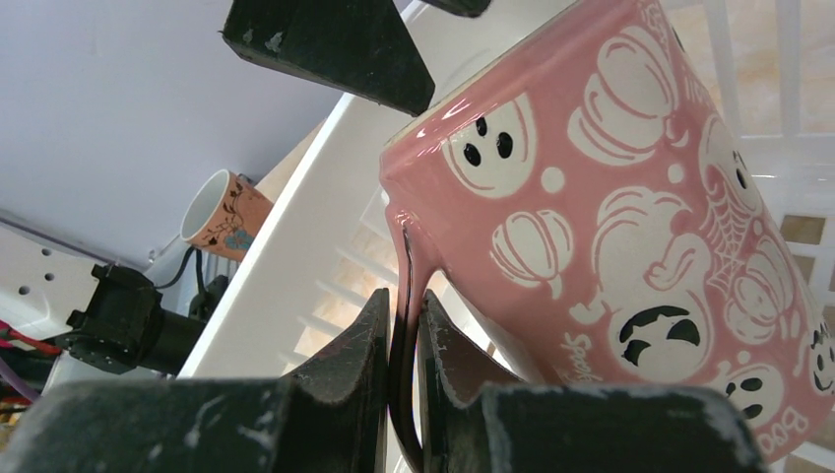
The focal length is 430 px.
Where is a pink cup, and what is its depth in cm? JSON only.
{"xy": [569, 186], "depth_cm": 8.9}
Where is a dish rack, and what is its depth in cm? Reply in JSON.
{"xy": [320, 258], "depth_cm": 21.9}
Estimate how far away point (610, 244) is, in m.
0.09
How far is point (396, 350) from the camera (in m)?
0.11
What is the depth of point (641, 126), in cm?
8.7
